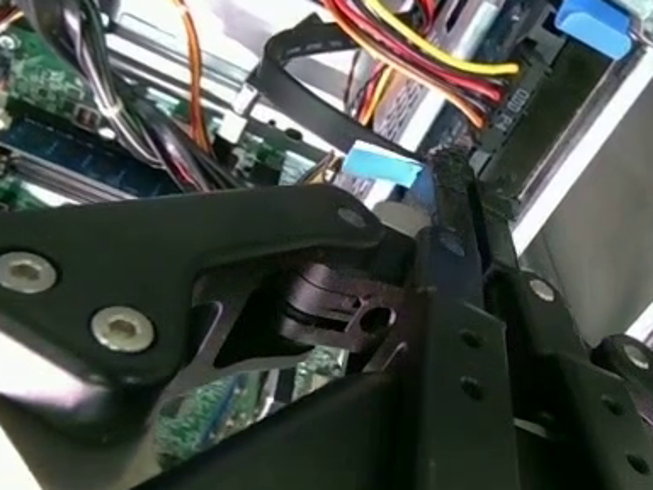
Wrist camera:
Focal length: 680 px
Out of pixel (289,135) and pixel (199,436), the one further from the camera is pixel (199,436).
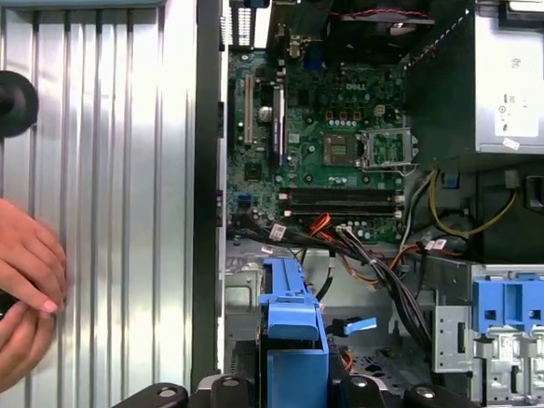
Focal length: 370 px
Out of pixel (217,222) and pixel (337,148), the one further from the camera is pixel (337,148).
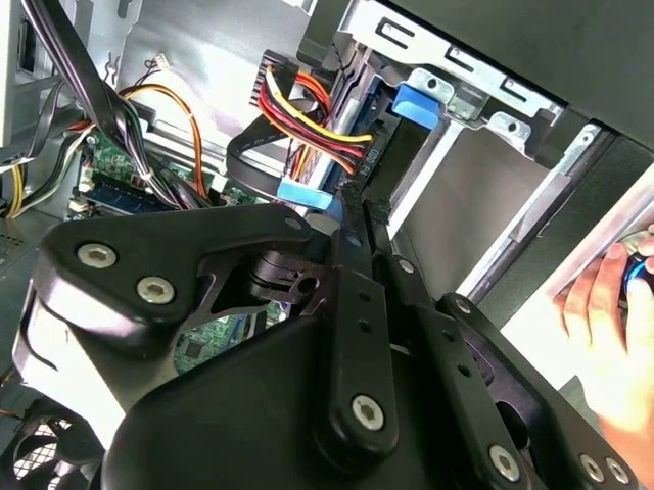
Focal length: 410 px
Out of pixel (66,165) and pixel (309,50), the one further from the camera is pixel (66,165).
